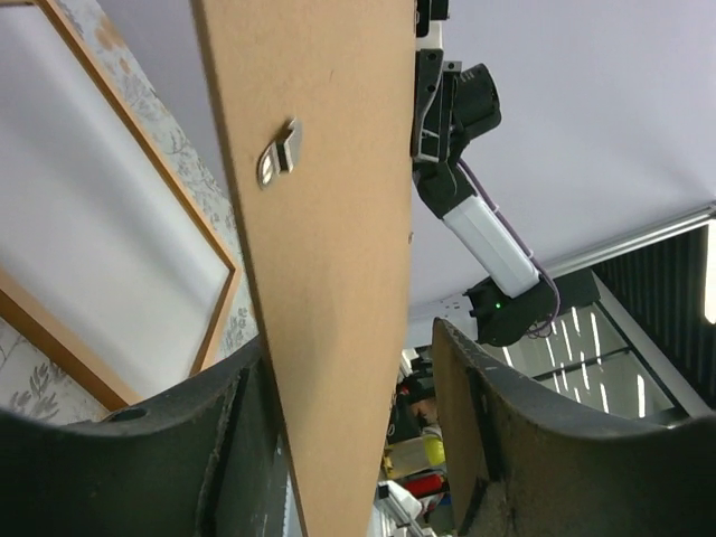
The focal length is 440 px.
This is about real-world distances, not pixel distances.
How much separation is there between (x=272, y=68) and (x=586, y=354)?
461.0cm

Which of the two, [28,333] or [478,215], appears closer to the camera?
[28,333]

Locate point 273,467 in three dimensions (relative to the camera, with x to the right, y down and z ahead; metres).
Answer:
(-0.023, 0.050, 0.111)

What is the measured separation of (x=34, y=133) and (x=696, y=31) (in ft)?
3.256

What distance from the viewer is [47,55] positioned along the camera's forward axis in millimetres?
488

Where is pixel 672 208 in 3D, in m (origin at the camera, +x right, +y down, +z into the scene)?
(0.675, -0.134, 0.951)

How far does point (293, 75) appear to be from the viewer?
8.8cm

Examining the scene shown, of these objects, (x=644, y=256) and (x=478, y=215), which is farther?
(x=644, y=256)

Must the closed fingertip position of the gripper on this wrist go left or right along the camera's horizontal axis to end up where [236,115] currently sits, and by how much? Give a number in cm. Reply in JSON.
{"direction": "left", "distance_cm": 1.7}

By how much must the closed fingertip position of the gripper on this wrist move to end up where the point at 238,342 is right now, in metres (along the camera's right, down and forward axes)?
(-0.188, 0.091, 0.513)

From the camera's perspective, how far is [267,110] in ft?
0.251

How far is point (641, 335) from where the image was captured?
3.808 m

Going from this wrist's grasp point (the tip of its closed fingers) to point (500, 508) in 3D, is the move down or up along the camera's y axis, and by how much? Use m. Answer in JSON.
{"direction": "down", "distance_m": 0.019}

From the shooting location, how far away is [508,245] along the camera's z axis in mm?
578

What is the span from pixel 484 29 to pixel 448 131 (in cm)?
43.0

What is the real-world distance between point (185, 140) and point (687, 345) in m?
3.982

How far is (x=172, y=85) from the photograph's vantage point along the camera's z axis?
72.5 cm

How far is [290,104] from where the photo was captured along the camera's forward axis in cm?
8.7

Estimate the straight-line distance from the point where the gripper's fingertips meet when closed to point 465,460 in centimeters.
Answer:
6.8

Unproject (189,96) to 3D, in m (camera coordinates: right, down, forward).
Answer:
(-0.297, -0.294, 0.739)

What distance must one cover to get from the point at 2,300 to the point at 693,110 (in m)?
1.081

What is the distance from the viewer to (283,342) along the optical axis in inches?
3.90

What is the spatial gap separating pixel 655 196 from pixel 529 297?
53.7 cm

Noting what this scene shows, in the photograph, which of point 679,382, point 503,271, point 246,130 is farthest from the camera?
point 679,382

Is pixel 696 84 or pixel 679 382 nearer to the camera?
pixel 696 84

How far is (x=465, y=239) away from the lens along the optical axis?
57.1 centimetres

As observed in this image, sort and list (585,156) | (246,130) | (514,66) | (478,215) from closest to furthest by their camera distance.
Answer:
(246,130)
(478,215)
(514,66)
(585,156)
